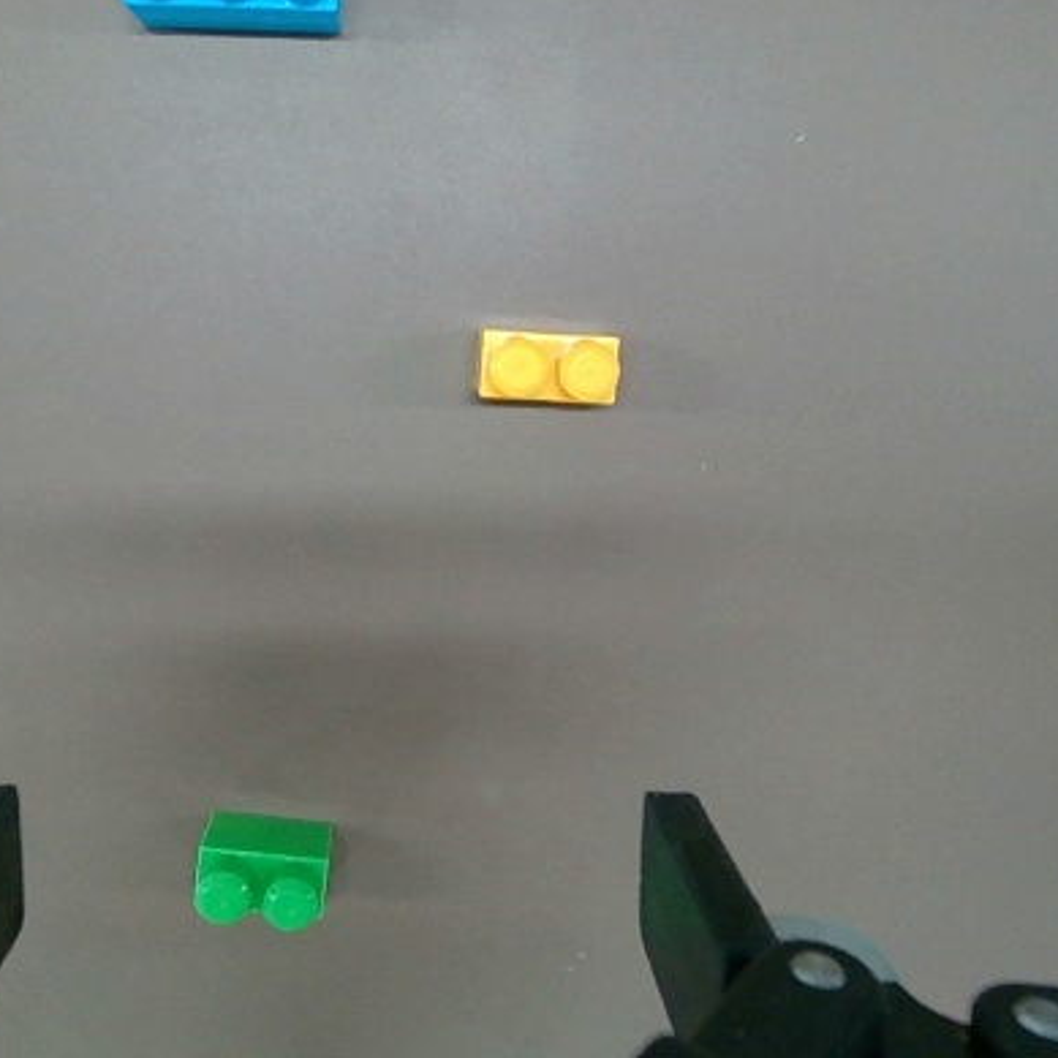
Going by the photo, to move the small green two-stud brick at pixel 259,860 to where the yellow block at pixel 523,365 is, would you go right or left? Right.
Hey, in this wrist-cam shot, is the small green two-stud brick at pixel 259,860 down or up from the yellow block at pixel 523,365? Down.
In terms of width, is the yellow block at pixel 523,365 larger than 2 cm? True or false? True.
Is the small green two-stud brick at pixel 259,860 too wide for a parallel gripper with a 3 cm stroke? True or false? True.
